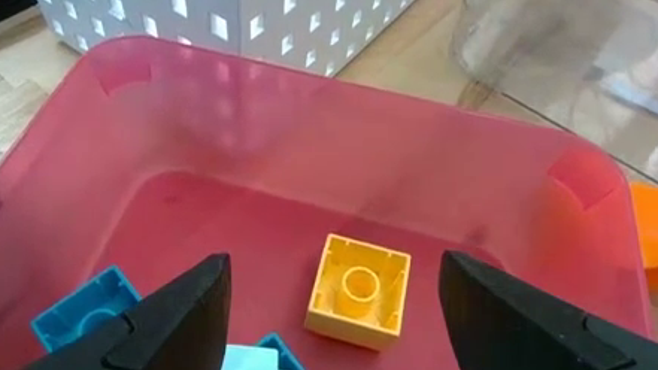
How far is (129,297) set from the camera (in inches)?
6.31

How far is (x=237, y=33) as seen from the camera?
0.168 metres

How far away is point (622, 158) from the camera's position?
0.259m

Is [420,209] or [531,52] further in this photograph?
[531,52]

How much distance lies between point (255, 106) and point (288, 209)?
0.170ft

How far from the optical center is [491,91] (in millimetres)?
278

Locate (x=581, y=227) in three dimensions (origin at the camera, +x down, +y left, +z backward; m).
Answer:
(0.015, -0.087, -0.172)

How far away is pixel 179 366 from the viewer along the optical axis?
2.79 inches

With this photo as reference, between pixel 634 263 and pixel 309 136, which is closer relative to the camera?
pixel 634 263

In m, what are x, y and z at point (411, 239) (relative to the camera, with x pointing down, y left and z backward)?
(0.024, -0.035, -0.214)

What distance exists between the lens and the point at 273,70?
0.562 ft

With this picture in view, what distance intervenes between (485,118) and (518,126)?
1.1 cm

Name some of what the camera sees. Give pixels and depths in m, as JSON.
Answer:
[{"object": "yellow brick", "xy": [358, 291], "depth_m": 0.174}]

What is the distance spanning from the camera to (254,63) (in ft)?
0.559

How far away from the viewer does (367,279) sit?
17.3 centimetres

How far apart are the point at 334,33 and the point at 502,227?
4.68 inches

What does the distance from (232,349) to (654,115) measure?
275mm

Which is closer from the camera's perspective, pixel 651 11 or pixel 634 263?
pixel 634 263
